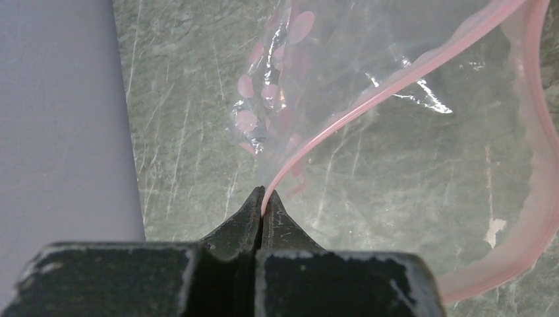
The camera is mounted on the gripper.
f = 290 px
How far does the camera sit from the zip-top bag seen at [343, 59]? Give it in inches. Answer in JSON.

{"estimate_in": 13.6}

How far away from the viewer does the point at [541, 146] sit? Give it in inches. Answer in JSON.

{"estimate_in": 10.9}

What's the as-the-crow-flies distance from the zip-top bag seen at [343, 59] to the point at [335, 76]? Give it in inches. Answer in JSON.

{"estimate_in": 0.8}

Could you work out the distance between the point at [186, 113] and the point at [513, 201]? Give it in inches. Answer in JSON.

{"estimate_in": 16.7}

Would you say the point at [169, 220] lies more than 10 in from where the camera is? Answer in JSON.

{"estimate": true}

